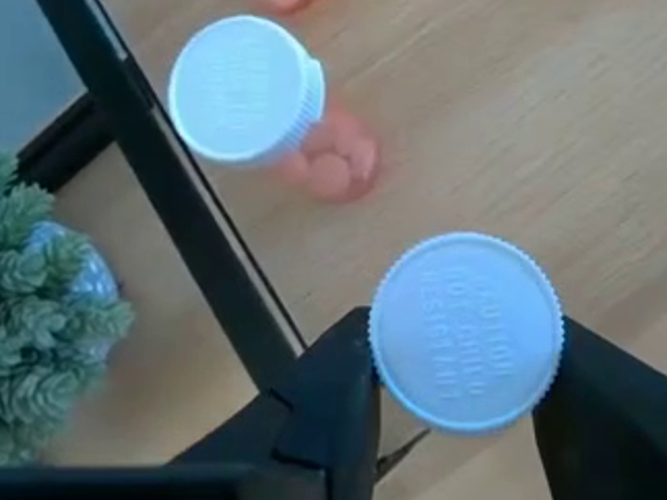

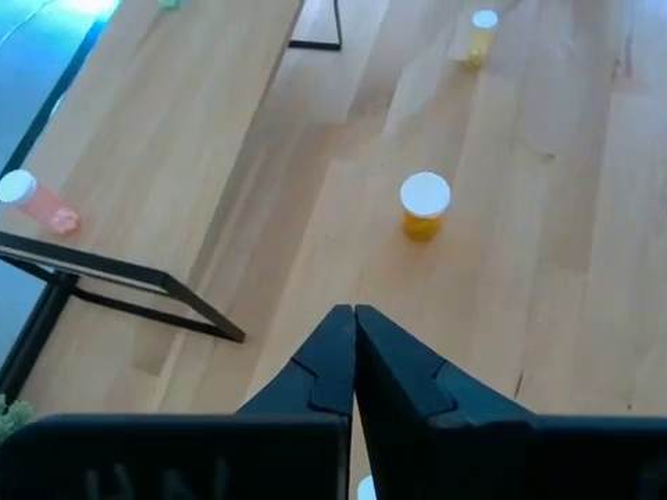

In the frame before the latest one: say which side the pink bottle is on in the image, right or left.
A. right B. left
A. right
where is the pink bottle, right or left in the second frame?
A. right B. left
B. left
